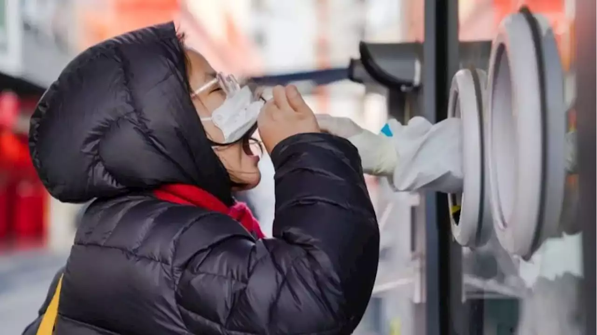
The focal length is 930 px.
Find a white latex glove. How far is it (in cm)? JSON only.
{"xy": [364, 143], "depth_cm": 129.4}
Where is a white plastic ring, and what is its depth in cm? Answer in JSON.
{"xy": [525, 133], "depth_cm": 98.9}
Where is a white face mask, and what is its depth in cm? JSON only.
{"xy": [233, 108], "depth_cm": 122.8}
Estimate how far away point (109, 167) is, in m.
1.121
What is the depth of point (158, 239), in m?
1.066
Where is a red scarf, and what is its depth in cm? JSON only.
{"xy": [208, 204], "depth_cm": 117.7}
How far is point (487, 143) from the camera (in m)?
1.221
